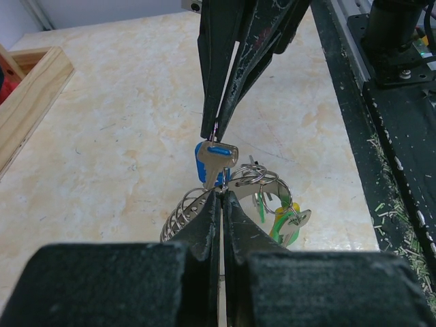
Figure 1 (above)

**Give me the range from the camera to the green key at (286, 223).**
6.8 in

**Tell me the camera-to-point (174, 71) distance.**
18.2 in

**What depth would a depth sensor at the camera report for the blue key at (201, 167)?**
6.6 in

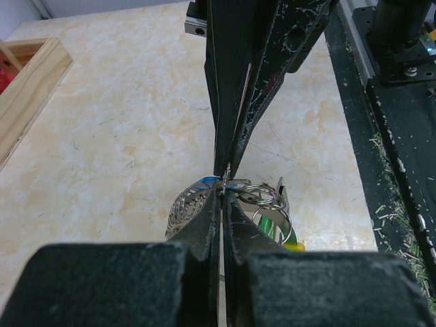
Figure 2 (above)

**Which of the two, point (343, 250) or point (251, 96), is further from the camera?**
point (251, 96)

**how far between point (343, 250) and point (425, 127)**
13.5 in

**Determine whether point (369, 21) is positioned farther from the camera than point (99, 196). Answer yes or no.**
yes

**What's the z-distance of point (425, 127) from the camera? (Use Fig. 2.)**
11.7 in

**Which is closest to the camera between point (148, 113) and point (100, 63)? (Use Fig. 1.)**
point (148, 113)

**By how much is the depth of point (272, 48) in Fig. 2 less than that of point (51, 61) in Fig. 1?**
13.5 in

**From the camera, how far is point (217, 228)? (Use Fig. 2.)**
3.8 in

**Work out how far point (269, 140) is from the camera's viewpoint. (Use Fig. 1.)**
13.1 in

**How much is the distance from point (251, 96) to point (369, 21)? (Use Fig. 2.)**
16.7 in

